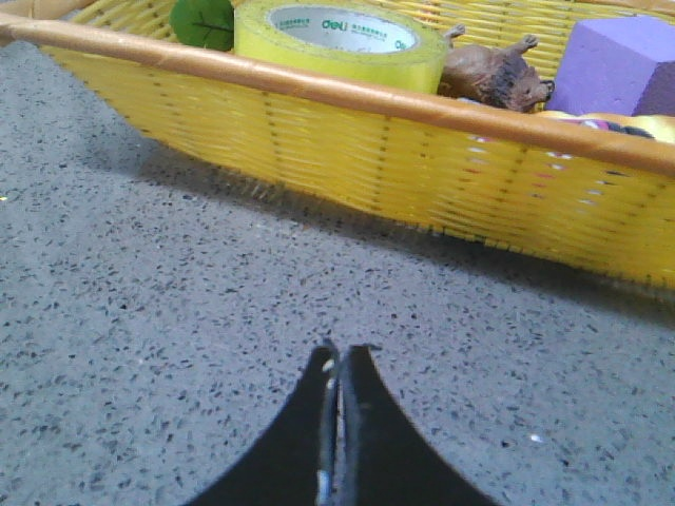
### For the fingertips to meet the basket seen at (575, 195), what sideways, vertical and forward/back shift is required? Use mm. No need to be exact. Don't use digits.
right by seventy-eight millimetres, up by twenty-five millimetres and forward by sixty-eight millimetres

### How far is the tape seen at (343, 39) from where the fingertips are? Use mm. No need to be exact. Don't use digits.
two hundred forty-two millimetres

